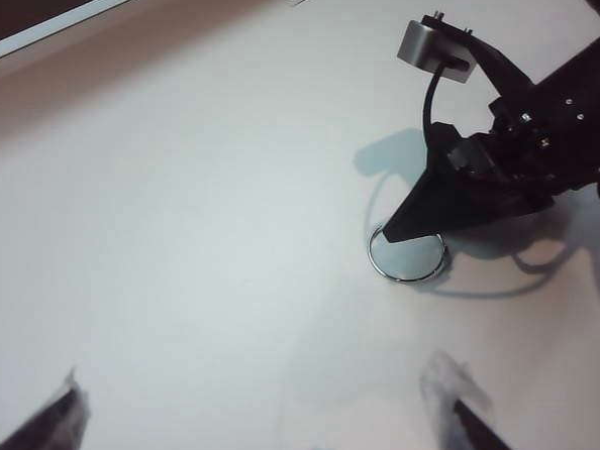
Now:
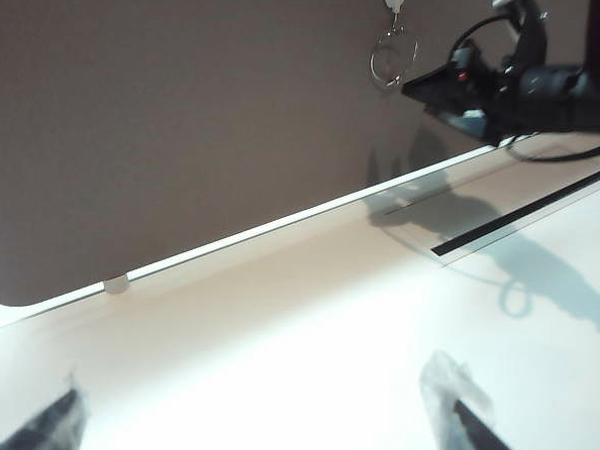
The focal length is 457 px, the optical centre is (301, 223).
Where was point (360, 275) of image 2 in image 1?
[218, 22]
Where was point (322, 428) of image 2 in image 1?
[186, 132]
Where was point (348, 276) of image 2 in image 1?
[207, 24]
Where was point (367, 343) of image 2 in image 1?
[224, 70]
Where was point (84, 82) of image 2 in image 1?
out of view
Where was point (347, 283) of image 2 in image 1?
[206, 29]
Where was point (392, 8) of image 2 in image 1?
out of view
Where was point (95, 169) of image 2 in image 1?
out of view
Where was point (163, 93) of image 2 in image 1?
out of view
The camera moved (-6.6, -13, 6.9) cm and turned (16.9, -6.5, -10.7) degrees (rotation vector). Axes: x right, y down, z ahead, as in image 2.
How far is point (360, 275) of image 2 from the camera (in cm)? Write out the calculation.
Match in image 1: (218, 22)
Lens distortion: small
Corrected for the turn = (218, 22) rotated by (-16.9, 6.5, 10.7) degrees = (298, 163)
Disparity in y = 163 − 275 = -112 px
Pixels from centre = 163 − 223 = -60 px
Depth = (focal length × move down − pixels from centre × move ahead) / disparity = (457 × (-13) − (-60) × 6.9) / (-112) = (-5941 − (-414)) / (-112) = -5527 / (-112) = 49.3 cm
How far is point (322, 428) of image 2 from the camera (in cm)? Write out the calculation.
Match in image 1: (186, 132)
Lens distortion: small
Corrected for the turn = (186, 132) rotated by (-16.9, 6.5, 10.7) degrees = (247, 254)
Disparity in y = 254 − 428 = -174 px
Pixels from centre = 254 − 223 = 31 px
Depth = (focal length × move down − pixels from centre × move ahead) / disparity = (457 × (-13) − 31 × 6.9) / (-174) = (-5941 − 213.9) / (-174) = -6154.9 / (-174) = 35.4 cm
